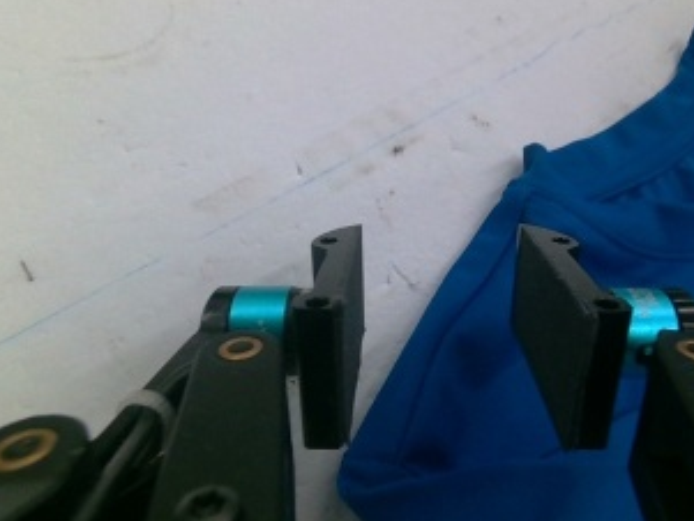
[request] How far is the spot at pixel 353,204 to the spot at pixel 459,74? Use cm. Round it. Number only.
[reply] 7
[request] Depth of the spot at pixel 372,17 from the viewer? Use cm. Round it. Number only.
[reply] 17
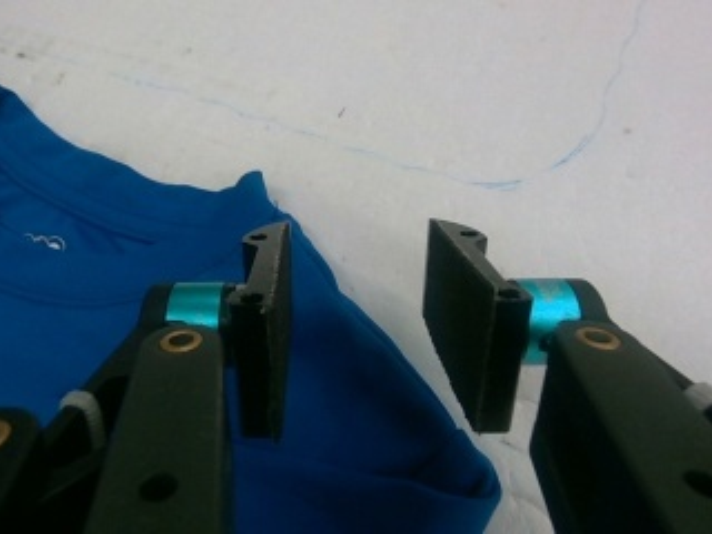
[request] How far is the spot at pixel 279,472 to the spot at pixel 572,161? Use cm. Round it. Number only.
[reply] 12
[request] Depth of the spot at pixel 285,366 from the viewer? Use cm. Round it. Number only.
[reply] 9
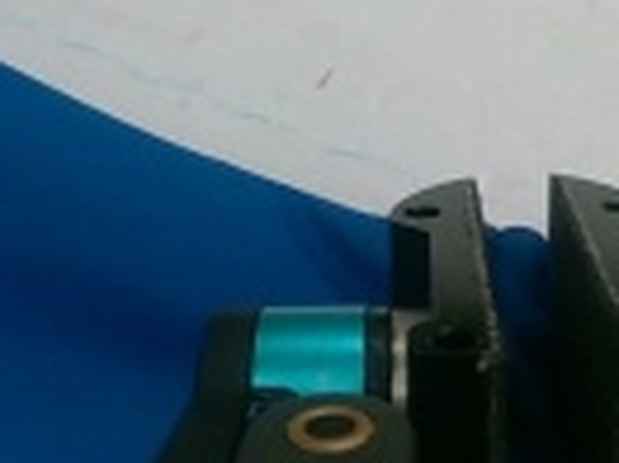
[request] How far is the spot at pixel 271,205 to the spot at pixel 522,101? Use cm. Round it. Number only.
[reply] 5
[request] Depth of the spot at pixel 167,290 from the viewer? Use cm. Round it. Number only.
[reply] 15
